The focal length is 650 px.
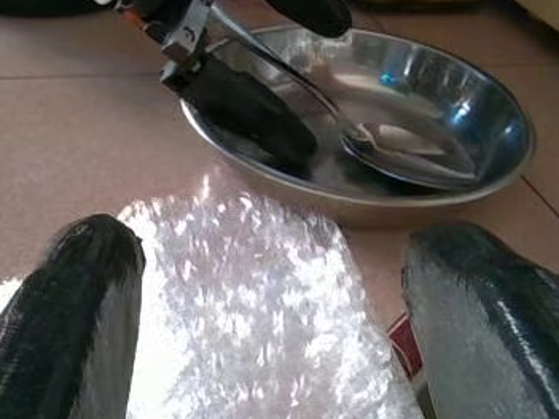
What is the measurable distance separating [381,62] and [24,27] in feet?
0.799

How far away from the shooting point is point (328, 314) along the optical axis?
0.593 feet

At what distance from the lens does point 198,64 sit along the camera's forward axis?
0.274m

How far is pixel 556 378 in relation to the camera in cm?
6.3

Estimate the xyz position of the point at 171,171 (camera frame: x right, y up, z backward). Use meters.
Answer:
(-0.053, 0.019, -0.303)

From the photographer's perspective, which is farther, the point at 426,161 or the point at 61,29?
the point at 61,29

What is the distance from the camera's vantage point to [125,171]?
0.984 ft

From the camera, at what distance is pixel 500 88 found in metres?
0.332

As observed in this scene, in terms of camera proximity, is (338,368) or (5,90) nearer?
(338,368)

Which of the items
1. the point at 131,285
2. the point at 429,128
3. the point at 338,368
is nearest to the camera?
the point at 131,285

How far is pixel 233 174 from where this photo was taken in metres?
0.303

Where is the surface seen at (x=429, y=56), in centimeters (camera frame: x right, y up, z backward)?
(8.3, 8.6, -35.9)

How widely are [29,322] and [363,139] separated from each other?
0.905 ft

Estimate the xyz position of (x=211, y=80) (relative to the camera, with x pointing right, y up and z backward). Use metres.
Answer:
(-0.031, 0.057, -0.278)

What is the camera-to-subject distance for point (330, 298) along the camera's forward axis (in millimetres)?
186

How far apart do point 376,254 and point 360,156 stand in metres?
0.060

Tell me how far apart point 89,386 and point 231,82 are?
23.0 cm

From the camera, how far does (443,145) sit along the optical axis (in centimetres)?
32.9

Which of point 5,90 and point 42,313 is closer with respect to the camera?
point 42,313

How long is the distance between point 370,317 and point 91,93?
24.1 centimetres

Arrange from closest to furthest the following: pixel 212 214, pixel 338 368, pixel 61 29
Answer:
pixel 338 368 < pixel 212 214 < pixel 61 29

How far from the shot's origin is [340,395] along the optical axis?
0.160 m

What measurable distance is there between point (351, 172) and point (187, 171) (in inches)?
3.13
